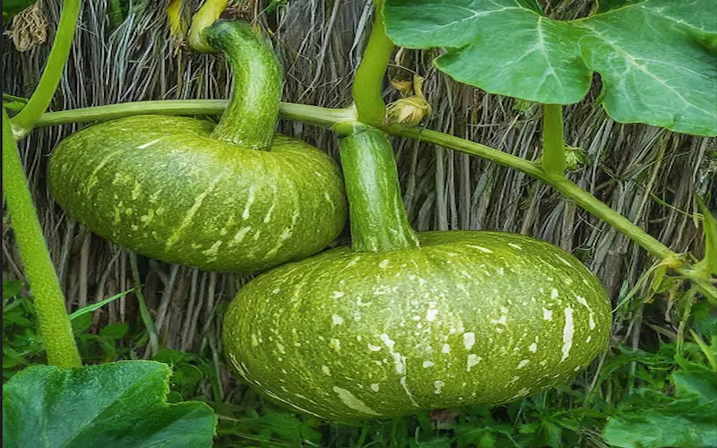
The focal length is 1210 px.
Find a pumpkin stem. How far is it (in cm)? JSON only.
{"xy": [373, 191], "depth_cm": 82.7}
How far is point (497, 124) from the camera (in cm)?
88.9
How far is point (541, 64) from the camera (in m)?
0.702
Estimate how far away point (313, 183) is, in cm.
83.1
